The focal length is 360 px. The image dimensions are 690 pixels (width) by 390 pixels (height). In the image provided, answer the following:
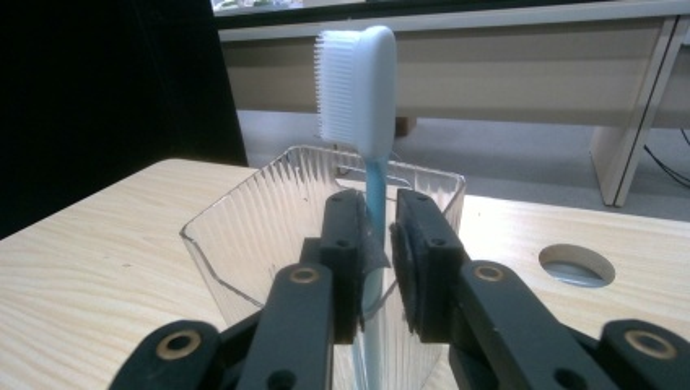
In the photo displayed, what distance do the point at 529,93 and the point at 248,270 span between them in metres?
1.311

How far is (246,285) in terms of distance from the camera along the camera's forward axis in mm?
205

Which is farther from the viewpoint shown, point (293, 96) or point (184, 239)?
point (293, 96)

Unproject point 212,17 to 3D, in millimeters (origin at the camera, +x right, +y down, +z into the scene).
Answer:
(-421, -568, 1122)

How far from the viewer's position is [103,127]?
1.198 metres

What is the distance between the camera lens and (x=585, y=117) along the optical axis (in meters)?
1.219

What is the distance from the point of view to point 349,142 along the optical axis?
93 millimetres

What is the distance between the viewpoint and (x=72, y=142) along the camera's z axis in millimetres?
1126

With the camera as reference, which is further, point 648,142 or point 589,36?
point 648,142

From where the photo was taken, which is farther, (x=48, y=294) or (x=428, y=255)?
(x=48, y=294)

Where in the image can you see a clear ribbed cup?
(244, 234)

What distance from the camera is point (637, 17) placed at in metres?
1.014

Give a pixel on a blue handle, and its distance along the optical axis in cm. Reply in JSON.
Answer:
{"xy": [376, 186], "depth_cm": 9.7}

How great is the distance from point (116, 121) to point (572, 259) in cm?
140.0

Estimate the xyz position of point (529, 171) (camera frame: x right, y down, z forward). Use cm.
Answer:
(87.3, -10.9, 166.2)

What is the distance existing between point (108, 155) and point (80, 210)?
958mm

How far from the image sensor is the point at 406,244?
3.37 inches

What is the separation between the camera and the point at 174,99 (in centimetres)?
130.8

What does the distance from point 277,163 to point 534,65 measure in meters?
1.271
